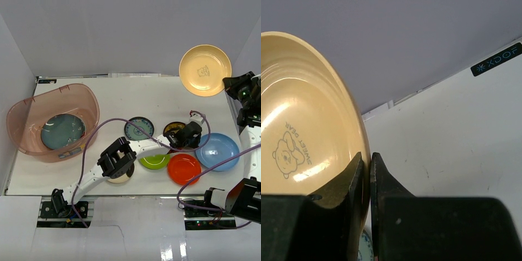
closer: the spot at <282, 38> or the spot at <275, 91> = spot at <282, 38>
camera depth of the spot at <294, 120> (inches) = 7
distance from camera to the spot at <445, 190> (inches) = 18
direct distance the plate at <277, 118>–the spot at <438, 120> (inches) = 16
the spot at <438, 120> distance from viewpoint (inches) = 21
